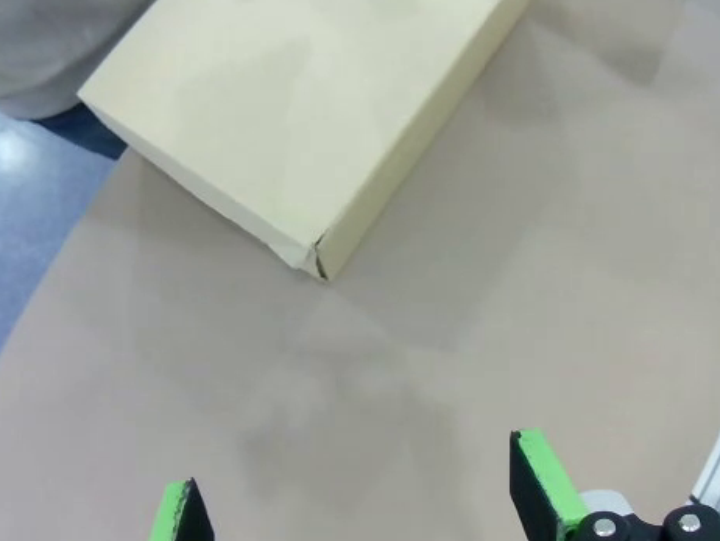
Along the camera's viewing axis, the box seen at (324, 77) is 36.8 centimeters out.
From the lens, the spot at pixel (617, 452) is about 42.8 centimeters away.
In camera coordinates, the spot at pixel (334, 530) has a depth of 41.7 centimeters.
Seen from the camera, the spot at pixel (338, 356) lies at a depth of 44.6 centimeters.
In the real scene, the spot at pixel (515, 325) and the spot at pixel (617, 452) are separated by 14.4 centimeters, point to point.
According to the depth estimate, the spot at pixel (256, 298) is 45.5 centimeters from the camera.
